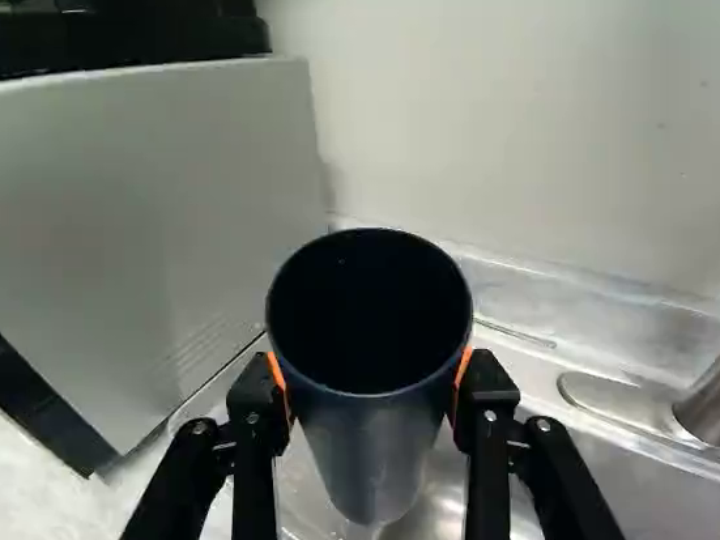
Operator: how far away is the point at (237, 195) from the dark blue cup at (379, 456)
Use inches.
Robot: 11 inches
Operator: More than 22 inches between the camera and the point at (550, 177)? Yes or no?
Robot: No
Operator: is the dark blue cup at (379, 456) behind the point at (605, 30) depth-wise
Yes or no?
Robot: No
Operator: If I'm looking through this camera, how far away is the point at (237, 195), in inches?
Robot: 13 inches
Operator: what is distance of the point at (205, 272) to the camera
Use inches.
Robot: 12 inches
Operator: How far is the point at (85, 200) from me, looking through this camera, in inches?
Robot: 9 inches
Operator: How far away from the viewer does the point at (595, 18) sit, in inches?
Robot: 11 inches
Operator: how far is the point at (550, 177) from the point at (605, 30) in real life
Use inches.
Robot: 5 inches
